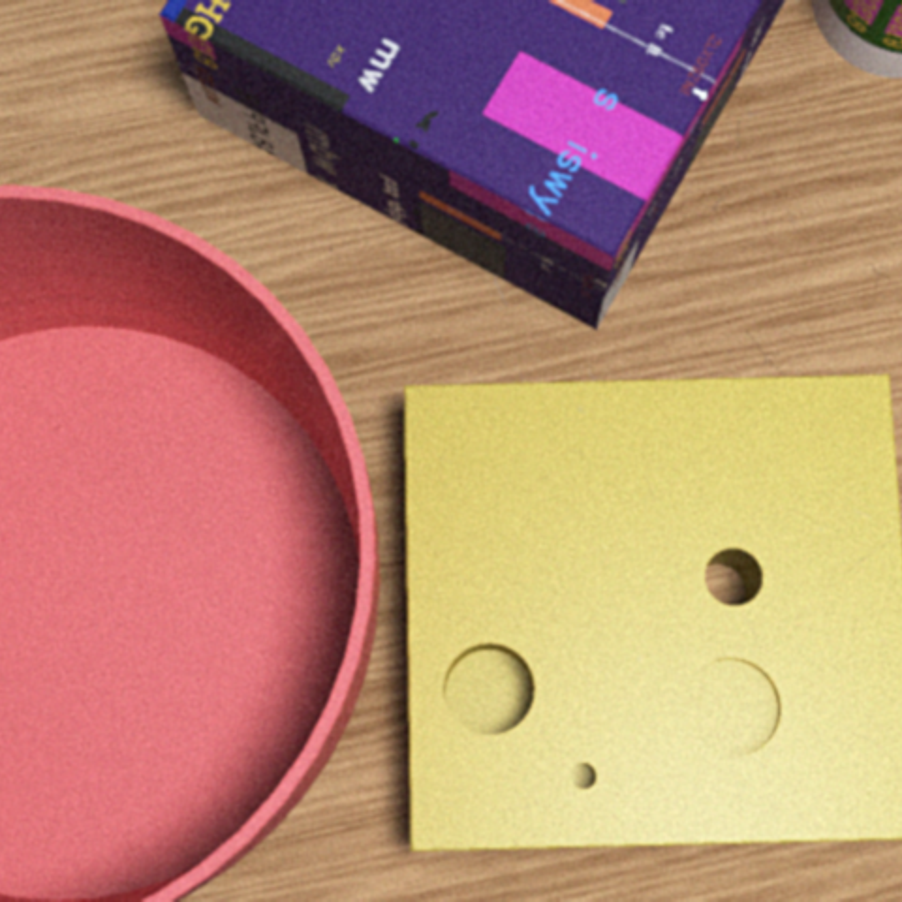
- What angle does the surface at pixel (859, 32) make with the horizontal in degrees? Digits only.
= 89
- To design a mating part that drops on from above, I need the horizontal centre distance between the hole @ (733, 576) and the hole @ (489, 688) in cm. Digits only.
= 7
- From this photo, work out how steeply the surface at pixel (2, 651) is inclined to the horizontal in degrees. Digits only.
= 0
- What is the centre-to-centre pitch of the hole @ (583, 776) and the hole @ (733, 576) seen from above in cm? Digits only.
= 6
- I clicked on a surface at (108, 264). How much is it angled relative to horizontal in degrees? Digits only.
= 87
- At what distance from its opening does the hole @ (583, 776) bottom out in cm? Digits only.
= 1
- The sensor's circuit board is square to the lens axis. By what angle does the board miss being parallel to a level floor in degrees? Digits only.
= 12
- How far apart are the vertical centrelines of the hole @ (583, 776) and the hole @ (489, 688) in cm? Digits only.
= 3
